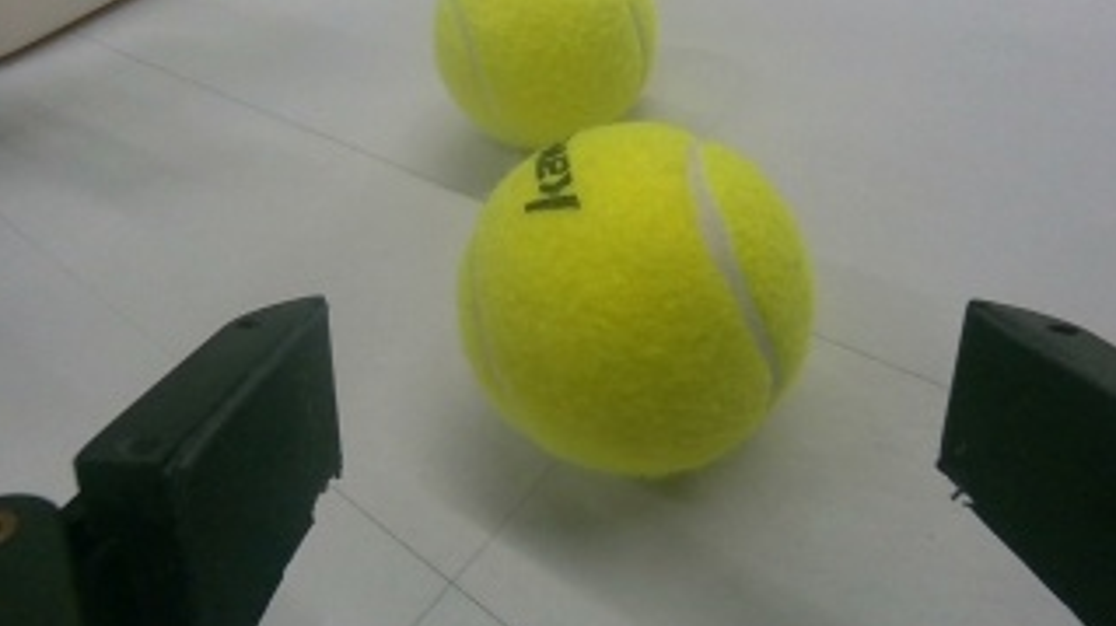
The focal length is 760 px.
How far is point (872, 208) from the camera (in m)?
0.203
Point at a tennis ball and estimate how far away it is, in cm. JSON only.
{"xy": [634, 278], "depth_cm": 11.8}
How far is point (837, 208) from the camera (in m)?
0.205
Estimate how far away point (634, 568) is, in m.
0.146
